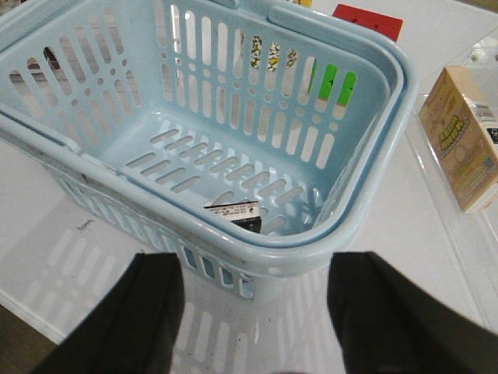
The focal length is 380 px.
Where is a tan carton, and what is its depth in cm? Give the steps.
Position in the image: (461, 125)
Edge pixels: (438, 79), (495, 199)
Size in the image = √((495 − 438)² + (199 − 79)²) = 133 px
True size ≈ 16.0 cm
Distance from the camera = focal length × true size / size in the image = 380 × 16.0 / 133 = 45.7 cm
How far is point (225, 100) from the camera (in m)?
0.442
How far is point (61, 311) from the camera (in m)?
0.362
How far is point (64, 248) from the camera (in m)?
0.397
